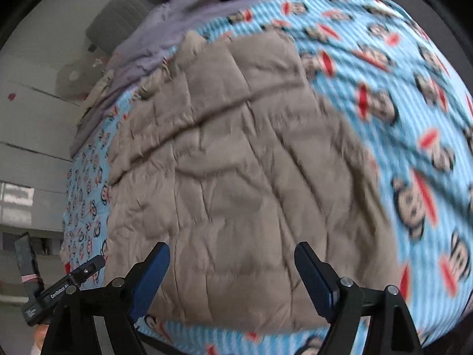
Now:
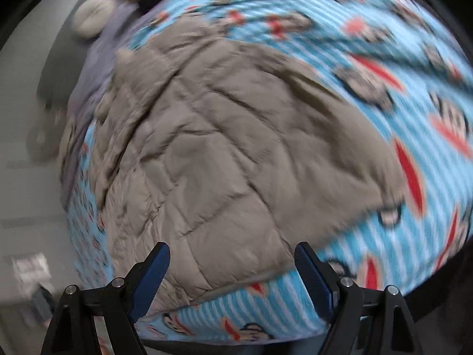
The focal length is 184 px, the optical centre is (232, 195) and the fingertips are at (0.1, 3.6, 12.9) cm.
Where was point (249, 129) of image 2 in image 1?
[304, 212]
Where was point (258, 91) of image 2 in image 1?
[325, 174]
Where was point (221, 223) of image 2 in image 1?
[247, 282]
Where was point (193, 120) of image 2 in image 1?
[251, 166]
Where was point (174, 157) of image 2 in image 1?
[218, 193]
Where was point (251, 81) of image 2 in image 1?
[323, 157]
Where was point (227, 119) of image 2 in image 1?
[288, 189]
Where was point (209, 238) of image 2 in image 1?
[231, 289]
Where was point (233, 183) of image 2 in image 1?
[271, 254]
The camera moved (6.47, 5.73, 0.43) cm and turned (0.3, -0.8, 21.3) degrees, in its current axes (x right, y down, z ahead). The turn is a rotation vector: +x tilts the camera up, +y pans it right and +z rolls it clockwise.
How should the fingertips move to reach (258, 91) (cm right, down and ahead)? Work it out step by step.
Same point in image 1: (325, 174)
Lens distortion: too large to triangulate
Depth ≈ 18.2 cm
Right of the camera ≈ 2.9 cm
Down from the camera ≈ -11.7 cm
From the fingertips = (right, down, depth) − fingertips = (2.9, -11.7, 18.2) − (0.1, 3.6, 12.9) = (2.8, -15.3, 5.3) cm
If I closed now, would that point be between the fingertips? no
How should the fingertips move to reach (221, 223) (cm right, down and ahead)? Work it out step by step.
Same point in image 1: (247, 282)
Lens distortion: small
Corrected for the turn = (247, 282) rotated by (-0.3, 0.8, -21.3) degrees = (280, 271)
Parallax in x = 280 − 221 = 59 px
Pixels from centre = 280 − 232 = 48 px
Depth = (focal length × move right − pixels from centre × move ahead) / parallax = (184 × 6.47 − 48 × 0.43) / 59 = (1190.48 − 20.64) / 59 = 1169.84 / 59 = 19.8 cm
Right of the camera = (x − centre x) × depth / focal length = (221 − 232) × 19.8 / 184 = -1.2 cm
Down from the camera = (y − centre y) × depth / focal length = (223 − 195) × 19.8 / 184 = 3.0 cm
From the fingertips = (right, down, depth) − fingertips = (-1.2, 3.0, 19.8) − (0.1, 3.6, 12.9) = (-1.3, -0.6, 6.9) cm
If I closed now, would that point be between the fingertips? no
